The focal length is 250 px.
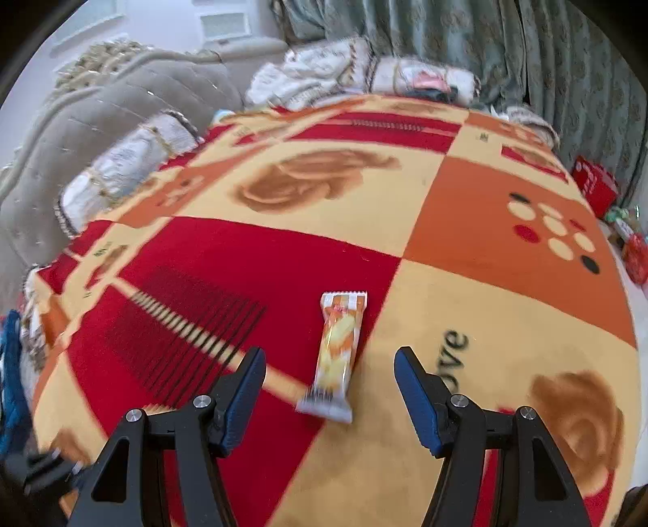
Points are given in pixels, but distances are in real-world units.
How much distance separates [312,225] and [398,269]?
97 mm

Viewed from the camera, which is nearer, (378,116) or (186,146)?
(378,116)

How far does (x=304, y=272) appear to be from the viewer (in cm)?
20.0

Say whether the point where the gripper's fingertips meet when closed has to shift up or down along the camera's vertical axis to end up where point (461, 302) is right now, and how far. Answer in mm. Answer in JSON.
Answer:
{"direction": "up", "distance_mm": 26}

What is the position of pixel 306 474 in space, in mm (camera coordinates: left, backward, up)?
(11, -110, -103)

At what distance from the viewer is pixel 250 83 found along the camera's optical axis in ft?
3.762

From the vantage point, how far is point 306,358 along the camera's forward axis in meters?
0.155

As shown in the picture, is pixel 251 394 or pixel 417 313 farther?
pixel 417 313

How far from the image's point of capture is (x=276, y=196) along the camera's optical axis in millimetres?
282

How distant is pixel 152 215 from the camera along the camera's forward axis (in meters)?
0.420

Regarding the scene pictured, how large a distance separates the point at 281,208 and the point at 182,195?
0.332 meters

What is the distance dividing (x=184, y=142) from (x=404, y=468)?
1133 mm

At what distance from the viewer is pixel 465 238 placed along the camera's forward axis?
20.3 cm

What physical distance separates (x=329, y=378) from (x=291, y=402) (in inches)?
1.23

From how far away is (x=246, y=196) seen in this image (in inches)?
11.59

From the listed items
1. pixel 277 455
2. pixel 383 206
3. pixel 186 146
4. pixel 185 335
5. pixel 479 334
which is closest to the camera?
pixel 277 455

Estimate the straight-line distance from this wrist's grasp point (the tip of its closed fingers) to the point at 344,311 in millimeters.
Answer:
40

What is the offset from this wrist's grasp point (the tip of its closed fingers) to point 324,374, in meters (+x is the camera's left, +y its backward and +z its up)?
(0.002, -0.002, -0.011)

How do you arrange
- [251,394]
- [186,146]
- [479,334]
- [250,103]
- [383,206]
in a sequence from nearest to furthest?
[251,394], [479,334], [383,206], [186,146], [250,103]

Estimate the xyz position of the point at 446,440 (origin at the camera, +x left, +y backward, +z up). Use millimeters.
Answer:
(-37, -61, -47)

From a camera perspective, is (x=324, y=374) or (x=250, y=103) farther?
(x=250, y=103)

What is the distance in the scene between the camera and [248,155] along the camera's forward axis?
0.414 meters

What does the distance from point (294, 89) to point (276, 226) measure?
1397mm

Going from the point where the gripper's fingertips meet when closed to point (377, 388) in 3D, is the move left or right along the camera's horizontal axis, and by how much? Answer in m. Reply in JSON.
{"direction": "right", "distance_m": 0.029}

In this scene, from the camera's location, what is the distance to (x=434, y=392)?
0.263 feet

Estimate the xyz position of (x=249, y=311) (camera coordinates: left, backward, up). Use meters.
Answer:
(0.058, -0.182, -0.018)

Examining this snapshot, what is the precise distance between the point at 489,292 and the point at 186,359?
0.237m
